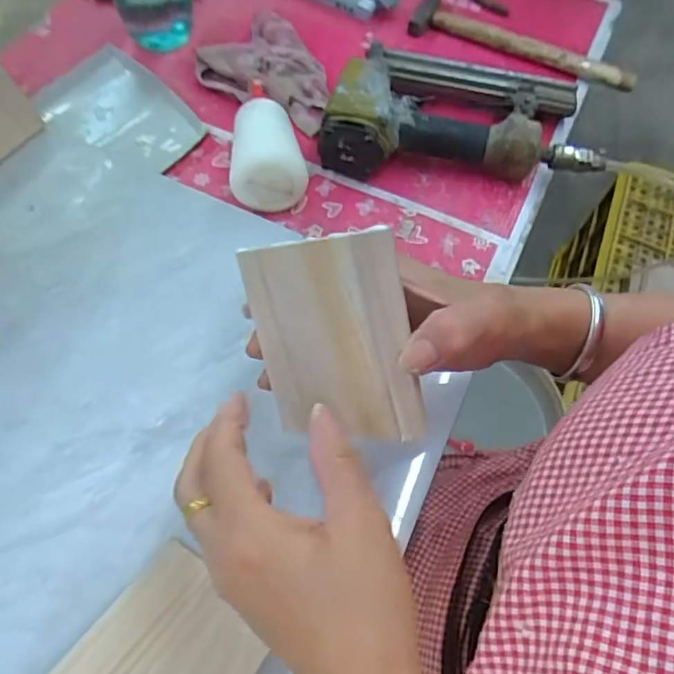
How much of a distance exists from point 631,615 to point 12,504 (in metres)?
0.353

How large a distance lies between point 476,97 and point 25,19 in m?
0.526

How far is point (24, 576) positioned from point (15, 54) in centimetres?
55.6

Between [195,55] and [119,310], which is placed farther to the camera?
[195,55]

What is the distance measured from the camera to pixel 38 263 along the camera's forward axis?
0.433 m

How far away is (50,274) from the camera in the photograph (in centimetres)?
42.9

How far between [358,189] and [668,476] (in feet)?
1.293

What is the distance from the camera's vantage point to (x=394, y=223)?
1.617ft

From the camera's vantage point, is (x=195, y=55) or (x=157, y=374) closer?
(x=157, y=374)

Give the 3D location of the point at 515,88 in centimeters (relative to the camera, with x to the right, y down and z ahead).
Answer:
(17.5, -24.3, 53.6)

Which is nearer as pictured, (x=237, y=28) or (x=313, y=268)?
(x=313, y=268)

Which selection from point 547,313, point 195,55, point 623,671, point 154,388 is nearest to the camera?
point 623,671

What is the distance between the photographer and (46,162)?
0.486 m

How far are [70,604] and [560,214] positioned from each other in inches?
58.79

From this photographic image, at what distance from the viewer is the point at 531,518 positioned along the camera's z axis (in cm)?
21.1

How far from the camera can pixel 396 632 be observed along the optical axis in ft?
0.691

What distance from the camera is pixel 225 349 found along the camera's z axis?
1.335ft

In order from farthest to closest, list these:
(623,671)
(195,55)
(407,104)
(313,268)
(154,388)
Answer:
(195,55) > (407,104) > (154,388) > (313,268) > (623,671)

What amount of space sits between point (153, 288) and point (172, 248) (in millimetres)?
40

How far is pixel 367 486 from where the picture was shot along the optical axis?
242mm

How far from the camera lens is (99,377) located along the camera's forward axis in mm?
391

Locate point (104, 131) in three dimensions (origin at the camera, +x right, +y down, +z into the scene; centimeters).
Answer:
(-22.4, -19.9, 52.7)

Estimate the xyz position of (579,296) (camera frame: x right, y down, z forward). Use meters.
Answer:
(0.146, -0.024, 0.330)
